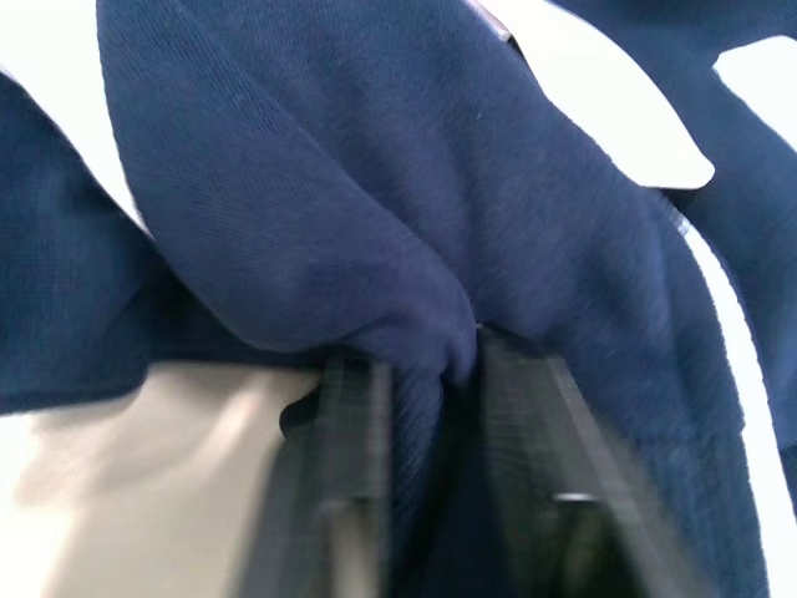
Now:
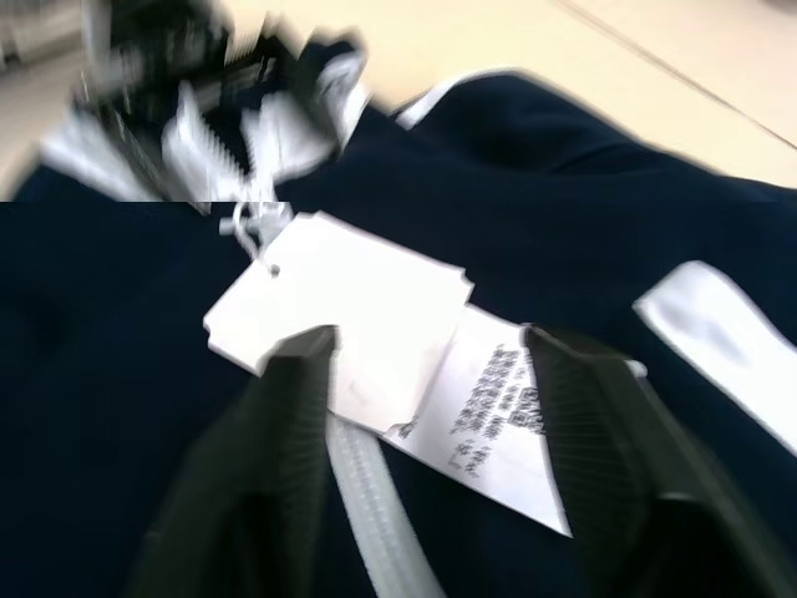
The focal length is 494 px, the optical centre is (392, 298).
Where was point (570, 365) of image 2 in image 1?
on the gripper
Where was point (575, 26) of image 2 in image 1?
out of view
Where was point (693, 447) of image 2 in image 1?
on the gripper
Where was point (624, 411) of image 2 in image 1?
on the gripper
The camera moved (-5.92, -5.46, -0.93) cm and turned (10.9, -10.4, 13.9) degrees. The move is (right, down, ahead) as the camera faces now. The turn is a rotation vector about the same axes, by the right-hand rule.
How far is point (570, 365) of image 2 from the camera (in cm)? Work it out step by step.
In image 1: it moves with the camera, so can't triangulate
Depth ≈ 7.9 cm
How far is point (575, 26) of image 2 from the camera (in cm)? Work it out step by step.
In image 1: out of view, so can't triangulate
Depth ≈ 31.0 cm
